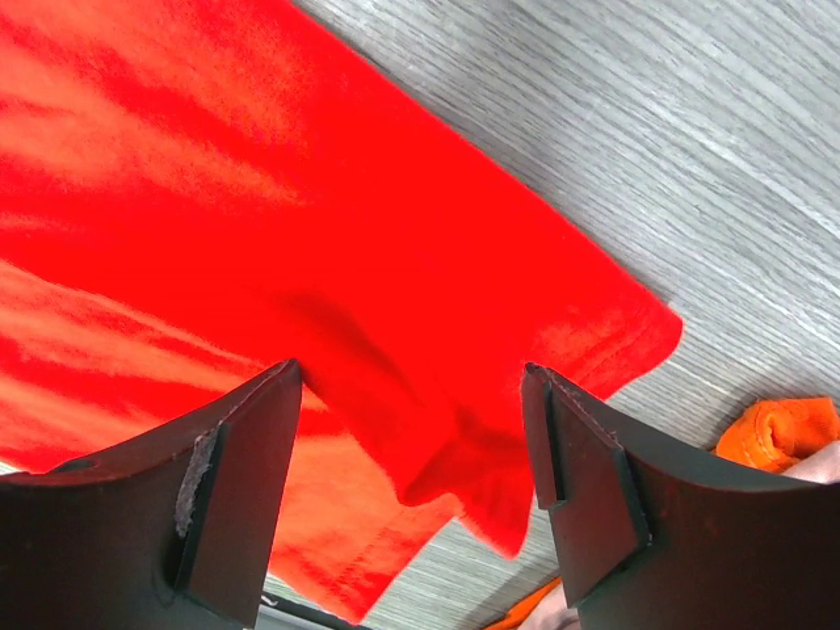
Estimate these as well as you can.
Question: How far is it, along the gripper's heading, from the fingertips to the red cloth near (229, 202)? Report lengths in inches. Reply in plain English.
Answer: About 1.9 in.

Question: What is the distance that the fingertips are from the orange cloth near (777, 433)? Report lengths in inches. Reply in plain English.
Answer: I'd put it at 5.4 in.

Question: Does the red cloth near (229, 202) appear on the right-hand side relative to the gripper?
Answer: No

